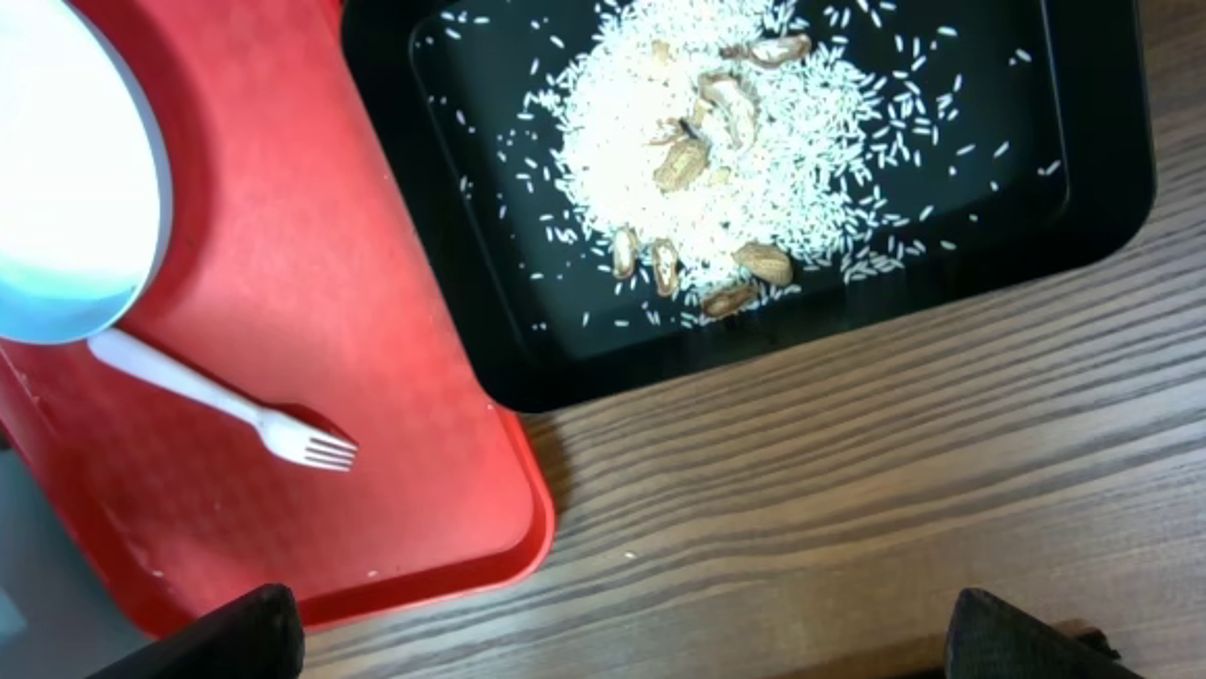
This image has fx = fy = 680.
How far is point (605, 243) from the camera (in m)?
0.308
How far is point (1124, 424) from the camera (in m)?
0.302
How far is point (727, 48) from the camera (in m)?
0.272
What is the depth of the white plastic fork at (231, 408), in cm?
36.6
